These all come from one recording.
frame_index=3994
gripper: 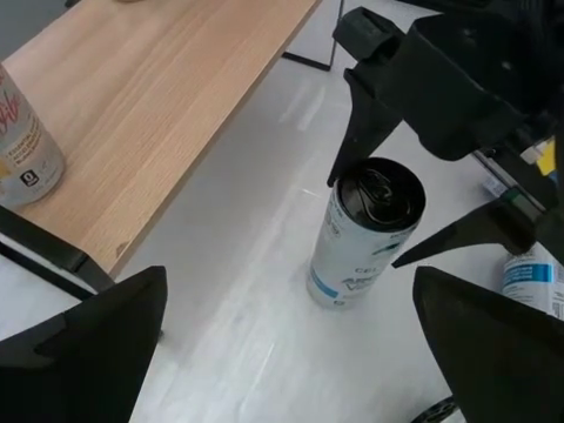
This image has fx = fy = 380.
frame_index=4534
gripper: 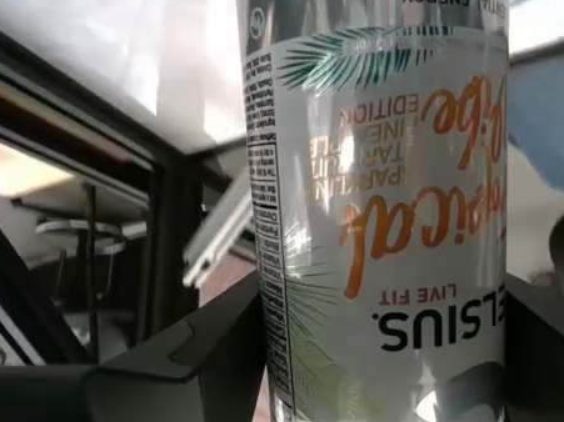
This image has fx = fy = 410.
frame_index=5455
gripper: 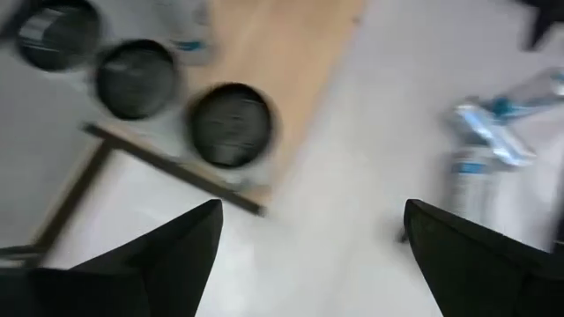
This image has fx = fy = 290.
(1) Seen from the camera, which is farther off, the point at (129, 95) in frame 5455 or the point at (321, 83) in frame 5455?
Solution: point at (321, 83) in frame 5455
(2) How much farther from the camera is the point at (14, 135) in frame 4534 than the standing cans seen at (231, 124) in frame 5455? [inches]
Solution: 4.6
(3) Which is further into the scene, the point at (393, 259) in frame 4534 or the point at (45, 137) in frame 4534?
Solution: point at (45, 137) in frame 4534
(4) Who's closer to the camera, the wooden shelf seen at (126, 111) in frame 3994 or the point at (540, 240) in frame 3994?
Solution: point at (540, 240) in frame 3994
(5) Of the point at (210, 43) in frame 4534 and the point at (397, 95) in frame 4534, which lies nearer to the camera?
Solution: point at (397, 95) in frame 4534
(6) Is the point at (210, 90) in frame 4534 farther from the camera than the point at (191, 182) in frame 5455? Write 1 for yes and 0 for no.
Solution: 0
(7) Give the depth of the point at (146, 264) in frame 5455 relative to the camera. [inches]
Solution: 2.4
